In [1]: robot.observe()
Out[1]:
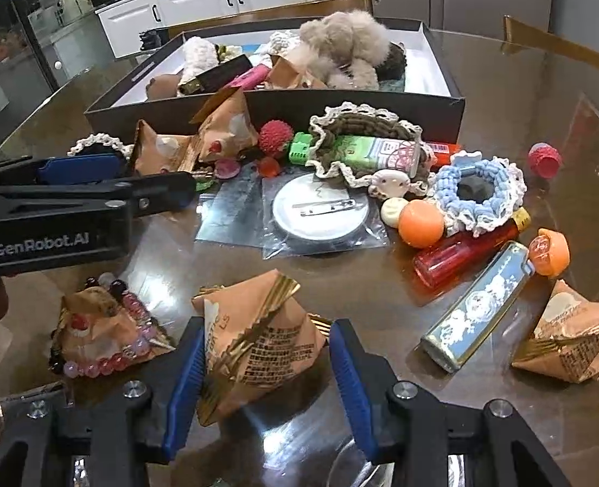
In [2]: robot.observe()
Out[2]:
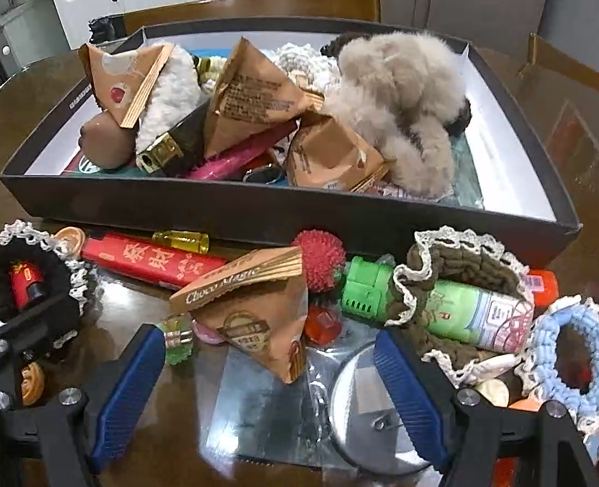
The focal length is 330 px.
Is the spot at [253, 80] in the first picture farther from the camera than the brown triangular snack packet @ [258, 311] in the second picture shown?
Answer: yes
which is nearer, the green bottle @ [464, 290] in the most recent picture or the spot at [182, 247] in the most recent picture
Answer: the green bottle @ [464, 290] in the most recent picture
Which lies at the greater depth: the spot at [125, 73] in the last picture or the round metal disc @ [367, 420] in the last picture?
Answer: the spot at [125, 73] in the last picture
